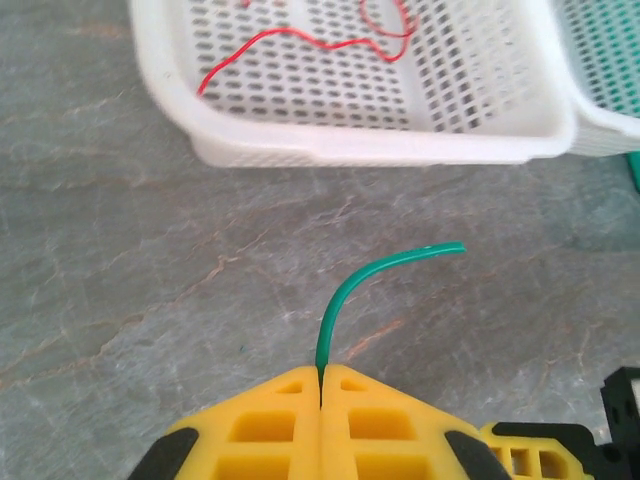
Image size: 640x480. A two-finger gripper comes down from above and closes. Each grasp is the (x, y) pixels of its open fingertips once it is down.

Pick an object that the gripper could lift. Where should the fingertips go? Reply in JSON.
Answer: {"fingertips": [[387, 235], [404, 288]]}

